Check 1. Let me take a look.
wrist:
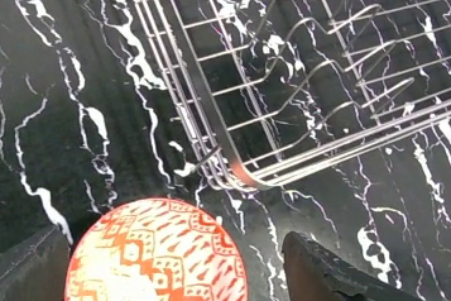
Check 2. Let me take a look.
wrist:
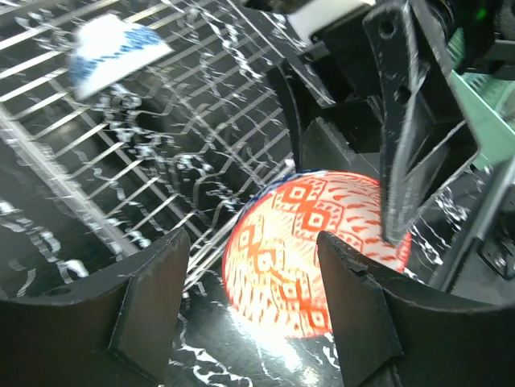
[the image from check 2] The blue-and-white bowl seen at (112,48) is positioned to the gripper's left.
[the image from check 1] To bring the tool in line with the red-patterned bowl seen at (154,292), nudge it left.
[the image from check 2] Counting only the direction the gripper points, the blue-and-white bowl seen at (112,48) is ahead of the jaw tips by 22 cm.
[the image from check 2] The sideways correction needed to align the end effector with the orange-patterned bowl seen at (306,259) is 3 cm to the right.
